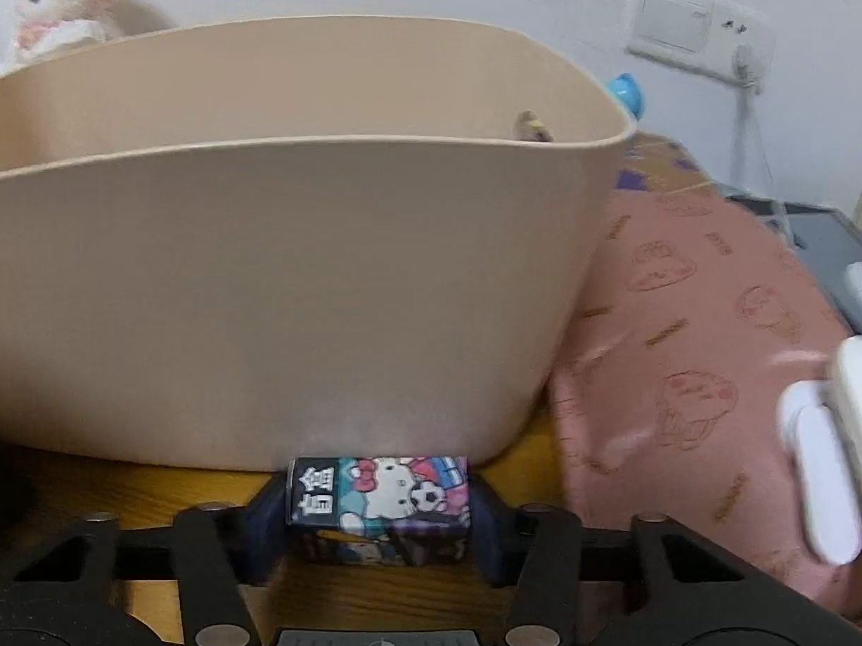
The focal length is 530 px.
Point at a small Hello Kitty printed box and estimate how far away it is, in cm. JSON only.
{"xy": [350, 509], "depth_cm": 13.4}
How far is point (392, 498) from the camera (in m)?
0.139
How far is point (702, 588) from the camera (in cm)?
6.1
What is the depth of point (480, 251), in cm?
10.0
